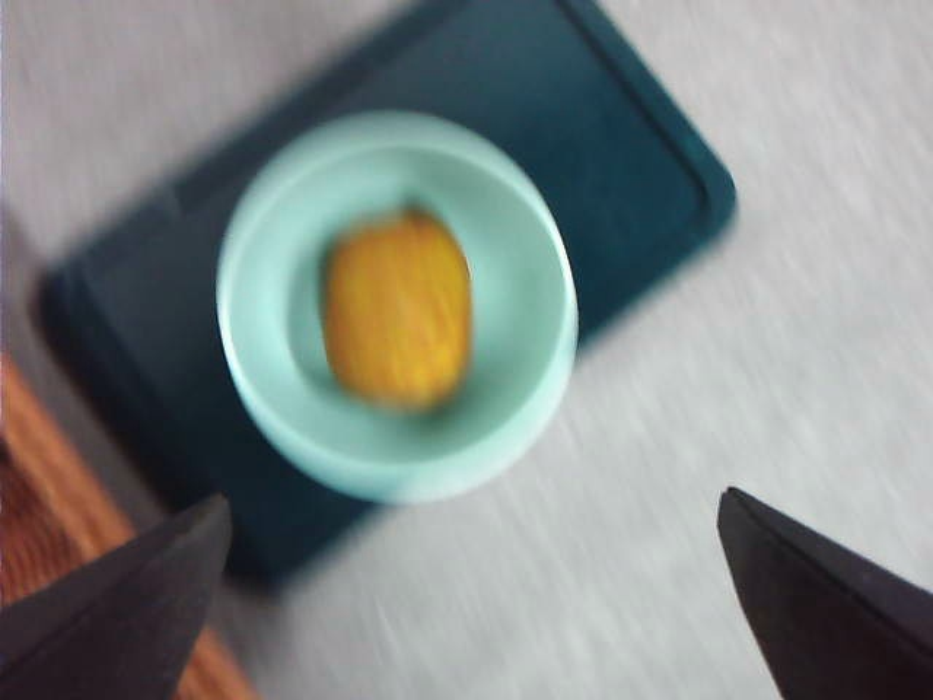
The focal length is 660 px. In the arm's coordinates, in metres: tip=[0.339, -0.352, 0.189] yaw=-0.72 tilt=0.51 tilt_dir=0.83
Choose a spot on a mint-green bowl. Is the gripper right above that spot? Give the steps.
Mint-green bowl: at (373, 164)
Going straight down, the gripper lands at: (477, 476)
Error right in the image ≈ -0.039 m
Error up in the image ≈ 0.117 m
Image right, in the arm's axes = (cos(yaw), sin(yaw)) = (cos(-0.72), sin(-0.72)) = (0.752, -0.659)
Image up, in the arm's axes = (-sin(yaw), cos(yaw)) = (0.659, 0.752)
Move = error right · image right + error up · image up = -0.039 · (0.752, -0.659) + 0.117 · (0.659, 0.752) = (0.048, 0.114) m
Target = tip + move = (0.339, -0.352) + (0.048, 0.114) = (0.387, -0.238) m
Length of the move = √(0.048² + 0.114²) = 0.124 m
Lined up (within 0.02 m)? 0.124 ≥ 0.02, so no
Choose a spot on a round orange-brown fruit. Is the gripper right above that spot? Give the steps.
Round orange-brown fruit: at (397, 285)
Going straight down, the gripper lands at: (477, 476)
Error right in the image ≈ -0.029 m
Error up in the image ≈ 0.071 m
Image right, in the arm's axes = (cos(yaw), sin(yaw)) = (cos(-0.72), sin(-0.72)) = (0.752, -0.659)
Image up, in the arm's axes = (-sin(yaw), cos(yaw)) = (0.659, 0.752)
Move = error right · image right + error up · image up = -0.029 · (0.752, -0.659) + 0.071 · (0.659, 0.752) = (0.025, 0.073) m
Target = tip + move = (0.339, -0.352) + (0.025, 0.073) = (0.364, -0.279) m
Length of the move = √(0.025² + 0.073²) = 0.077 m
Lined up (within 0.02 m)? 0.077 ≥ 0.02, so no
